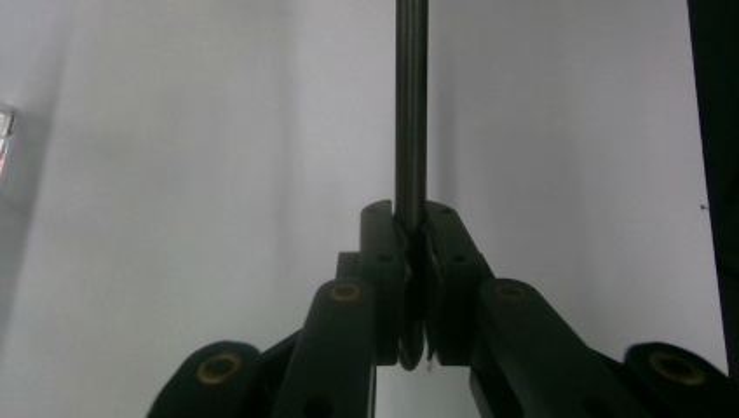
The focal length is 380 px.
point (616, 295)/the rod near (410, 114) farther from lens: point (616, 295)
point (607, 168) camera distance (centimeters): 16.3
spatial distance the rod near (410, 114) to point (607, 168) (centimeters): 11.6
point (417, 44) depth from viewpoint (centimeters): 9.0
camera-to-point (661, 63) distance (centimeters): 17.2
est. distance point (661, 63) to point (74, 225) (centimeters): 27.2
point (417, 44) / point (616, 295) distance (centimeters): 13.0
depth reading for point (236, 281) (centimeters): 15.6
